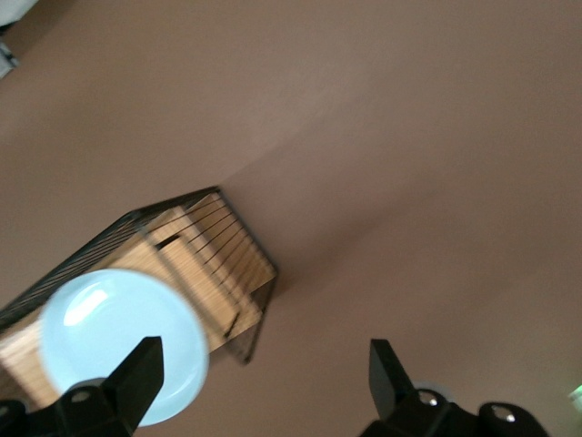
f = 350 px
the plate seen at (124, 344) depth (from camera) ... 38.6 cm
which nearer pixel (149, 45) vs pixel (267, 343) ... pixel (149, 45)
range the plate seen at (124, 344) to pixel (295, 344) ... 26.4 cm
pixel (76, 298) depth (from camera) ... 37.7 cm
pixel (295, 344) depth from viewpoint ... 55.9 cm
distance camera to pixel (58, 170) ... 52.8 cm
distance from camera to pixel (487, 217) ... 50.0 cm
